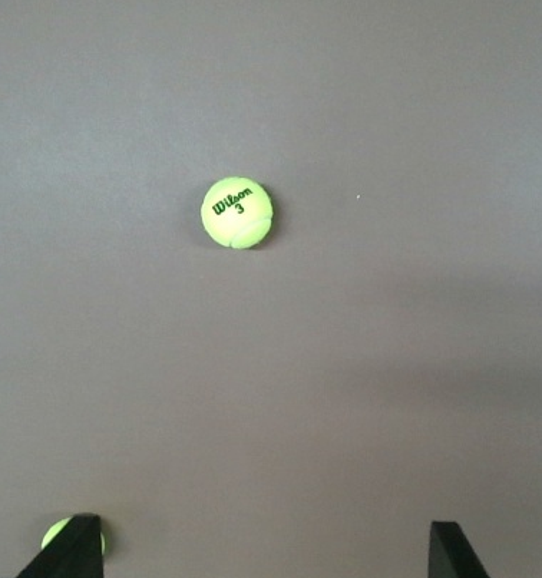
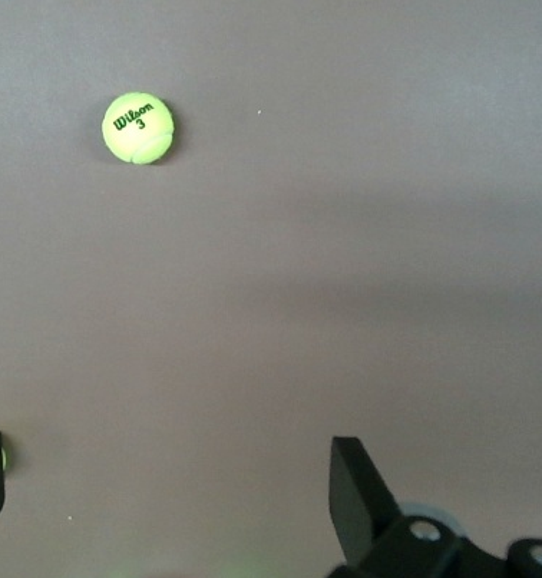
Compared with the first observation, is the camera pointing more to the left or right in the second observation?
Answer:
right
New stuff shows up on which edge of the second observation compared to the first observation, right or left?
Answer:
right
